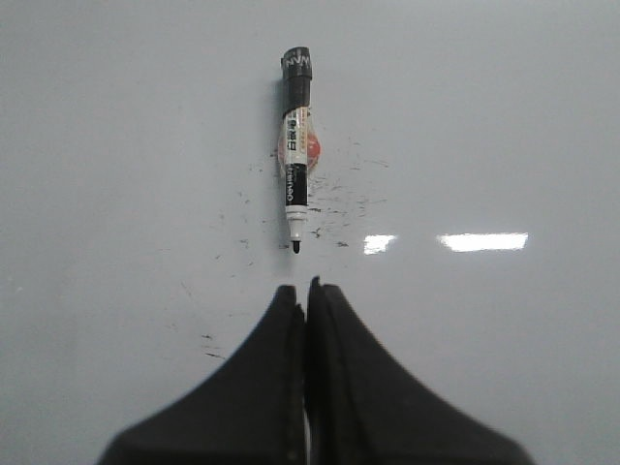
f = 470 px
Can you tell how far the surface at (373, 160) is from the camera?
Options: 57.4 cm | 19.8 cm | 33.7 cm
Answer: 33.7 cm
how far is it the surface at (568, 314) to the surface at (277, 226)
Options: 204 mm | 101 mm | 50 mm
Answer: 204 mm
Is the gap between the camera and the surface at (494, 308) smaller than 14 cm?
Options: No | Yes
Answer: No
